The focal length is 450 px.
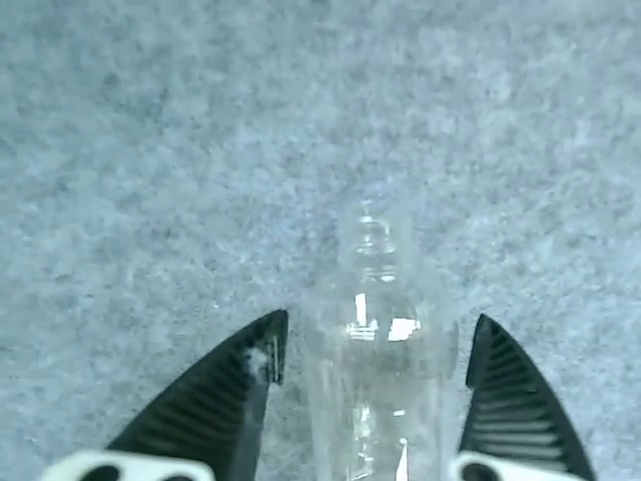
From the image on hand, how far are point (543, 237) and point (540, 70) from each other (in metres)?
0.046

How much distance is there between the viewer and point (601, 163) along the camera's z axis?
0.124 m

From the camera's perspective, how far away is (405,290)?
132mm

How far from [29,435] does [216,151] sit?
0.132 m

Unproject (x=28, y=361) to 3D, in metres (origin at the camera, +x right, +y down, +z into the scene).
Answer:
(-0.102, 0.041, 0.153)

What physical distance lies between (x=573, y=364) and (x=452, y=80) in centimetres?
10.0

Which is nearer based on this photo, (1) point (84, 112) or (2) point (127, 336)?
(1) point (84, 112)

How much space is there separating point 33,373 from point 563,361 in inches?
7.00

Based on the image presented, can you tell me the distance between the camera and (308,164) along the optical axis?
12.5 centimetres

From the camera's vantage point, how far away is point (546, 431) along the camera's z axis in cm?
8.1

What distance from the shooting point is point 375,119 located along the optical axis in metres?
0.121

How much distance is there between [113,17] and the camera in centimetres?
11.3

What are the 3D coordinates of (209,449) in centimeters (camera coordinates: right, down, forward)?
(-2.2, 3.7, 8.1)

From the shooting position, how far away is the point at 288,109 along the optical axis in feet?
0.394

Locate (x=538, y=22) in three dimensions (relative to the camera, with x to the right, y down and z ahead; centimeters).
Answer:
(5.1, -5.4, 11.1)

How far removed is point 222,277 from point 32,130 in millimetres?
65

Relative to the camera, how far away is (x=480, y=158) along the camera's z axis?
0.406 feet

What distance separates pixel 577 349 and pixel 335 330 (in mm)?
79

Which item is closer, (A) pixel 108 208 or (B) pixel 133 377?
(A) pixel 108 208

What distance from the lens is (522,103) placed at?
0.118m
